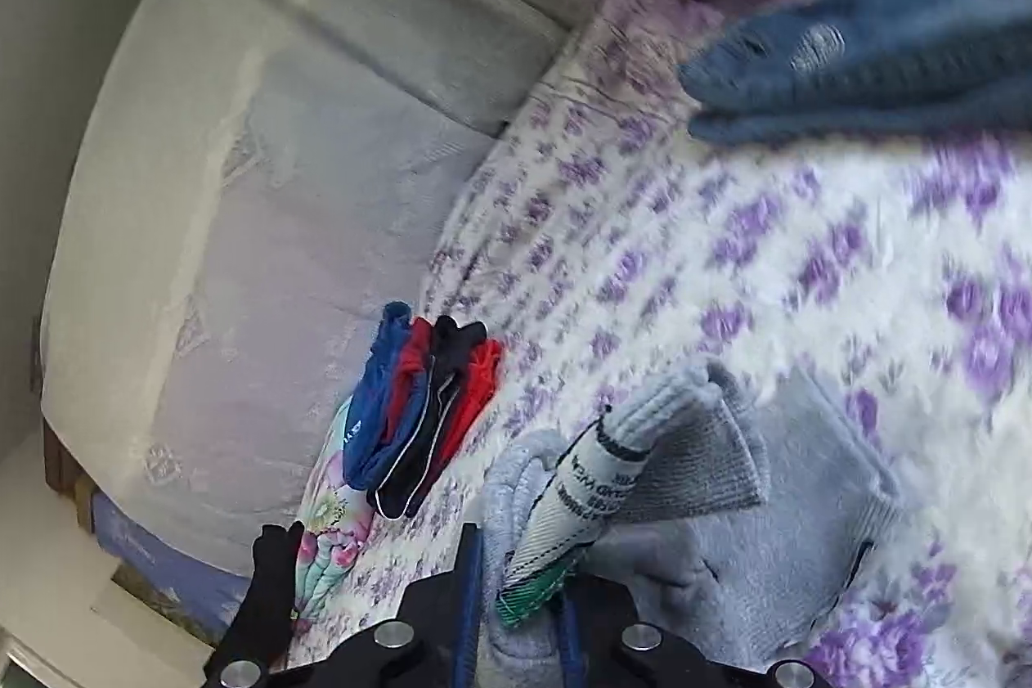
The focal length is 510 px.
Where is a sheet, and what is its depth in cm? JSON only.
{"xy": [341, 33], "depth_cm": 70.3}
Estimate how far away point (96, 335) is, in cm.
105.4
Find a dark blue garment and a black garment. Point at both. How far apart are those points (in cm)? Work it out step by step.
Dark blue garment: at (368, 402), depth ≈ 68.4 cm
Black garment: at (400, 495), depth ≈ 66.9 cm
Offset across the image ≈ 13.5 cm
Depth offset = 68.4 - 66.9 = 1.5 cm
Distance = √(offset across the image² + depth offset²) = √(13.5² + 1.5²) = 13.6 cm
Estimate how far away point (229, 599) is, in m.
1.61
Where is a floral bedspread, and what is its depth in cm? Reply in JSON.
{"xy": [636, 222], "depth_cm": 47.4}
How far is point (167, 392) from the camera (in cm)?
111.3
